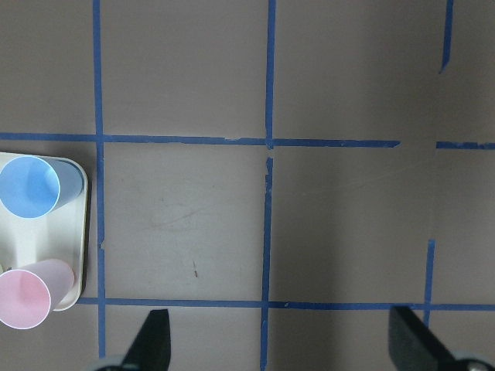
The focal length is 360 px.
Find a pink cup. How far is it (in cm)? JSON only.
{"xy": [33, 289], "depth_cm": 49.3}
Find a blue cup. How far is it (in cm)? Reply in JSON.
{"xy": [36, 185], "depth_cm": 49.0}
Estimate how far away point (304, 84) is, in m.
0.50
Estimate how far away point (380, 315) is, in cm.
53.9
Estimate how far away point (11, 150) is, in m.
0.51
